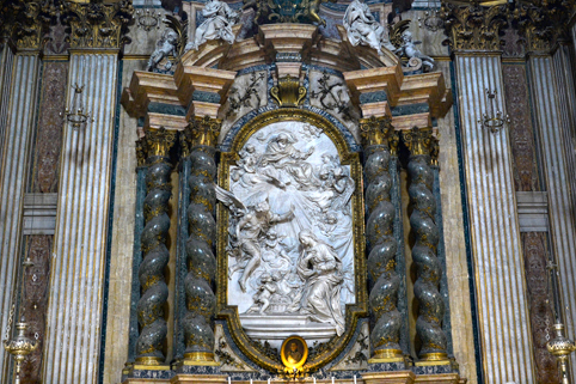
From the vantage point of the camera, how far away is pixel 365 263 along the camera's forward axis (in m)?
13.2

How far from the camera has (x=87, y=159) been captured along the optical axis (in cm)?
1381

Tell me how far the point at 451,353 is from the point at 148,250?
5045 millimetres

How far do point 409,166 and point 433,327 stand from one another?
2.78 m

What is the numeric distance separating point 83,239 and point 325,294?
158 inches

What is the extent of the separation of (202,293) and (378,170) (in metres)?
3.49

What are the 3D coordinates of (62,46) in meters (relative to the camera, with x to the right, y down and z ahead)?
(-3.99, -2.58, 14.70)

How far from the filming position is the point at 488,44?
1463cm

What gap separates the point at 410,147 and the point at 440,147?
749 mm

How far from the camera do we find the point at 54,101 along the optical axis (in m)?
14.3

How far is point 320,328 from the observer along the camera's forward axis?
12.9 m

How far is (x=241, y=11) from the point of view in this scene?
14.6m

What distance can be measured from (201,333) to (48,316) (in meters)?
2.46

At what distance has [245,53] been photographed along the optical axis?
1432cm

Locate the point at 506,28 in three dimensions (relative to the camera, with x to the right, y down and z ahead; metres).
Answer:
(3.99, -2.99, 14.88)

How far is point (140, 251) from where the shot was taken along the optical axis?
43.6 ft

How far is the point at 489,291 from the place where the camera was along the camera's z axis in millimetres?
13119

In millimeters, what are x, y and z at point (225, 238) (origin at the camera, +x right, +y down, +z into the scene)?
(-1025, 765, 13413)
